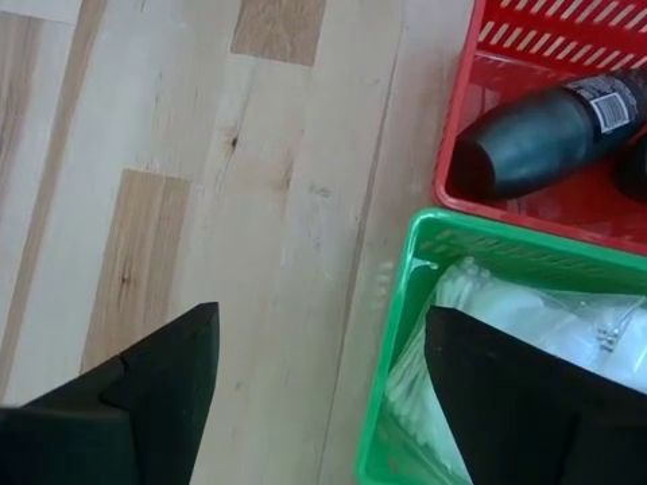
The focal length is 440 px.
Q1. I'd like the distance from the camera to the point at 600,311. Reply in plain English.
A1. Looking through the camera, the point at 600,311 is about 18.5 centimetres away.

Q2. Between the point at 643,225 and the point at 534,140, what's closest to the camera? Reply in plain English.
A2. Measured from the camera, the closer of the point at 643,225 and the point at 534,140 is the point at 534,140.

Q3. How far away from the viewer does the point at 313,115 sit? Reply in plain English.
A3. From the viewpoint of this photo, the point at 313,115 is 23.6 centimetres away.

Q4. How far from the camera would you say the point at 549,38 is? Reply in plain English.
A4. Judging by eye, the point at 549,38 is 22.7 centimetres from the camera.

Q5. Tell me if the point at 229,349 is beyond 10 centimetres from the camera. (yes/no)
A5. Yes

